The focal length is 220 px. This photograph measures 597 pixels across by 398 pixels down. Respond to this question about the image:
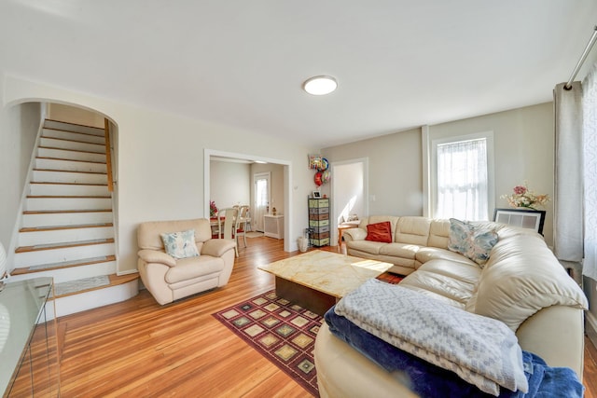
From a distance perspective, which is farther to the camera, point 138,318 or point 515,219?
point 515,219

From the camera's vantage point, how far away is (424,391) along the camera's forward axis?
2.17 feet

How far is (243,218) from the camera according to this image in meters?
5.78

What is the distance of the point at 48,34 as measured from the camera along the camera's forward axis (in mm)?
1665

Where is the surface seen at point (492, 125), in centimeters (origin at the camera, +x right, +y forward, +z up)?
(295, 338, 112)

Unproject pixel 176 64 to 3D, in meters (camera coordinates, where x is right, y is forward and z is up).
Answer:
(-1.12, 2.04, 1.23)

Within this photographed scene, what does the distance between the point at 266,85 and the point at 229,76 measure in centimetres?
39

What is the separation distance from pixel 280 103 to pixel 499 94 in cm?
271

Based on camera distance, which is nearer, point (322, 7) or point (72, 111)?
point (322, 7)

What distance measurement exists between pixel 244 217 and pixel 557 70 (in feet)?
18.8

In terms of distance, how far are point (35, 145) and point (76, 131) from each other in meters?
0.84

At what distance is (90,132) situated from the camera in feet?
14.1

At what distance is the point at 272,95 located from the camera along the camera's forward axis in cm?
267

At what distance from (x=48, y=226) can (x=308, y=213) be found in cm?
438

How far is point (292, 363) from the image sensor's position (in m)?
1.69

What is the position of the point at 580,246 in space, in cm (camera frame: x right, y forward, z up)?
(269, 212, -45)

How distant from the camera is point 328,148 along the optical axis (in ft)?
18.3

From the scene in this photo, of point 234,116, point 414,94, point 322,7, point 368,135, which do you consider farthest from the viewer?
point 368,135

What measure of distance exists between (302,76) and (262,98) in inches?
27.3

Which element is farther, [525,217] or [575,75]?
[525,217]

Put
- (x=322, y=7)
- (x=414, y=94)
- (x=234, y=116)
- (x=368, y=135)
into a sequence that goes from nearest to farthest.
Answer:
(x=322, y=7)
(x=414, y=94)
(x=234, y=116)
(x=368, y=135)

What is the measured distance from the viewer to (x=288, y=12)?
1472mm

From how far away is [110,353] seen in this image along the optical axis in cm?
181
